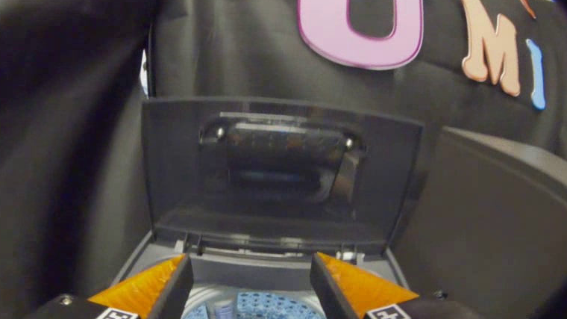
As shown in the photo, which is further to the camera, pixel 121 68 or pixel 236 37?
pixel 236 37

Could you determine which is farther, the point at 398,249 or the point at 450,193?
the point at 398,249

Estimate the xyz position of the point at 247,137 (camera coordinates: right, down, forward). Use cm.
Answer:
(-3.9, -2.8, 25.9)

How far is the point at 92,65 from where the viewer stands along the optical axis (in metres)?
0.248

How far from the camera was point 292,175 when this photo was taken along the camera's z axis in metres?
0.287

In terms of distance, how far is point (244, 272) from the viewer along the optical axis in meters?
0.289

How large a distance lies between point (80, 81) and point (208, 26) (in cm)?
26.6

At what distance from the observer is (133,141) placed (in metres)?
0.367

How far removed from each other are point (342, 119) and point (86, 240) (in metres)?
0.431

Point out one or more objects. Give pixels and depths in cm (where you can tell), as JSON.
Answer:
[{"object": "black cloth wall", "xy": [20, 106]}, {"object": "dark lid", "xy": [280, 170], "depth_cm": 28.3}]

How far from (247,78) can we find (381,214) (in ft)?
1.217

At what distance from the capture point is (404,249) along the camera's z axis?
350 mm

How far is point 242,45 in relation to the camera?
1.412 feet

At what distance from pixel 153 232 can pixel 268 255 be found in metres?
0.169

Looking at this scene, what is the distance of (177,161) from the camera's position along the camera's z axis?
0.273 meters

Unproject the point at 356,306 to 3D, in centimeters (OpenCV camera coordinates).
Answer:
(3.4, 7.1, 8.3)

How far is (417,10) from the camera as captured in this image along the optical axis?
367 millimetres

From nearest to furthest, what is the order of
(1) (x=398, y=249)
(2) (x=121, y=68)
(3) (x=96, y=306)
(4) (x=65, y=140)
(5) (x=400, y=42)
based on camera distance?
1. (3) (x=96, y=306)
2. (4) (x=65, y=140)
3. (2) (x=121, y=68)
4. (1) (x=398, y=249)
5. (5) (x=400, y=42)
